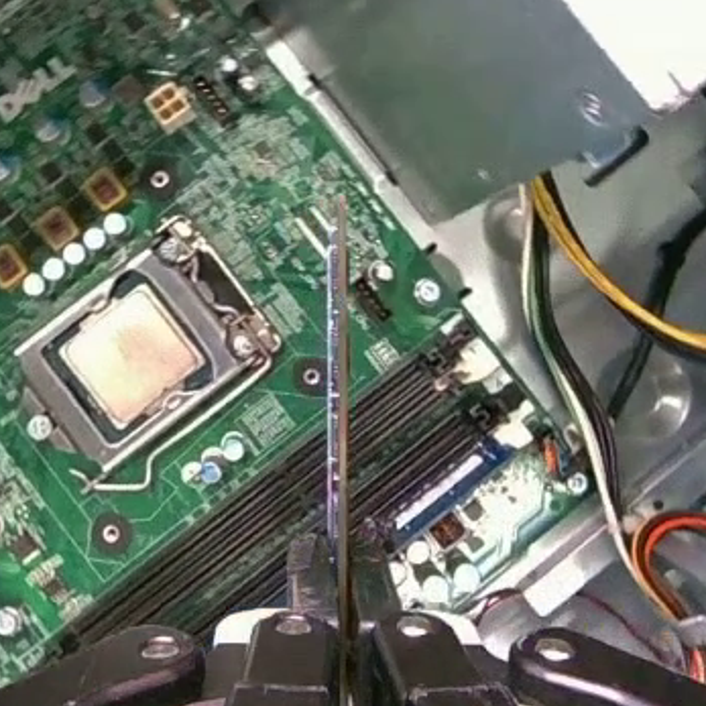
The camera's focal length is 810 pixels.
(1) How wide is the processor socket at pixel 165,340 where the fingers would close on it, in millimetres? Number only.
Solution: 66
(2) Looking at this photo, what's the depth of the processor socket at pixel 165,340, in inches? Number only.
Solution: 9.3
